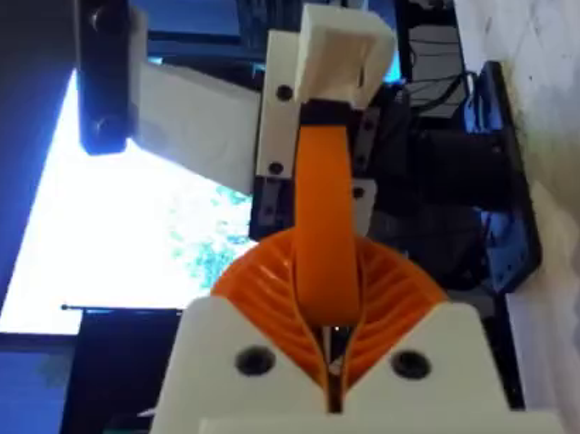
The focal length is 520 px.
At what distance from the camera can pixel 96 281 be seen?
8.955 ft

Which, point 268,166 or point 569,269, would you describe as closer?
point 268,166

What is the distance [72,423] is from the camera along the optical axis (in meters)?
1.94

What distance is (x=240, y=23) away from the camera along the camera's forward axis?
223.4 cm

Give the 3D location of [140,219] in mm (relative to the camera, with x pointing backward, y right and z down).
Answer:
(-2897, -822, 12)

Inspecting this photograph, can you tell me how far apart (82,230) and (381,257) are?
2.92 meters

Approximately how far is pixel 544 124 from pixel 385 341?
0.993 ft

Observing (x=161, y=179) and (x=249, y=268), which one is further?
(x=161, y=179)

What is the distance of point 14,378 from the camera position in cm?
239.8

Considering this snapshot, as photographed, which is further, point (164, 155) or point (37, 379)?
point (37, 379)

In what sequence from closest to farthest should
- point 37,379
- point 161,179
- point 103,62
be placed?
1. point 103,62
2. point 37,379
3. point 161,179

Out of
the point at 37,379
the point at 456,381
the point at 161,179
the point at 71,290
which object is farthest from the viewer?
the point at 161,179

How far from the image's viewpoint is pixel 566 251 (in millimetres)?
323

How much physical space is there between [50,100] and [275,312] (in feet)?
11.15

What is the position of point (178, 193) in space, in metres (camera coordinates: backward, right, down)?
(-2.980, -0.632, -0.133)

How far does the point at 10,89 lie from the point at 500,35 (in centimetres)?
331.1

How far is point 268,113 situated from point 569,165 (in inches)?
8.03

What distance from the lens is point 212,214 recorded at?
294.2cm

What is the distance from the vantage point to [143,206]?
2932 mm

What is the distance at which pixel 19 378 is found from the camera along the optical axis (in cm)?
239.8

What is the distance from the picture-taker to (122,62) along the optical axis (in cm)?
31.2

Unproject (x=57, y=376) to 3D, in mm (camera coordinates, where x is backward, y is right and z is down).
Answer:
(-2411, -1059, 732)

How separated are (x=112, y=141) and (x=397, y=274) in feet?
0.80
